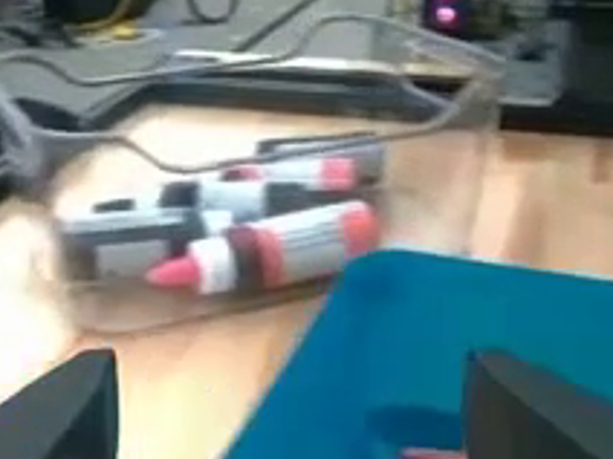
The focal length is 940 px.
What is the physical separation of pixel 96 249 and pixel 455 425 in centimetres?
19.0

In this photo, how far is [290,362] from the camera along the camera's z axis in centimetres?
30.9

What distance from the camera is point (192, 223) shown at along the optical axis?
0.479 meters

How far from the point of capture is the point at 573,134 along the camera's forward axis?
721 mm

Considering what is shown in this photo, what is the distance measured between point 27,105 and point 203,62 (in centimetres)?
22.8

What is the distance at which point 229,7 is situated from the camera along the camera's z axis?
493.0 cm

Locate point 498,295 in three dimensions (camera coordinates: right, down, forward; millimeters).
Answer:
(72, 25, 366)

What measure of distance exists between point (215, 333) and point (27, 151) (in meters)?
0.132

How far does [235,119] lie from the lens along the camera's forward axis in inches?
29.96

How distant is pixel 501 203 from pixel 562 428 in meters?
0.526

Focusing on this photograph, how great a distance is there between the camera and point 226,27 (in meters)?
4.651

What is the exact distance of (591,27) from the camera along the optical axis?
69.7cm

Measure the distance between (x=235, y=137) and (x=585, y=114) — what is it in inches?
10.29

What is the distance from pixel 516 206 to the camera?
0.596 metres

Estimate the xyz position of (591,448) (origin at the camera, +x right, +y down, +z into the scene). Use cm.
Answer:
(2.4, 1.8, 8.1)

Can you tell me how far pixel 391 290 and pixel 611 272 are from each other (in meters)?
0.183

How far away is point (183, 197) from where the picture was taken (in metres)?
0.488

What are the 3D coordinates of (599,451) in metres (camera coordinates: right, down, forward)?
(0.024, 0.019, 0.081)
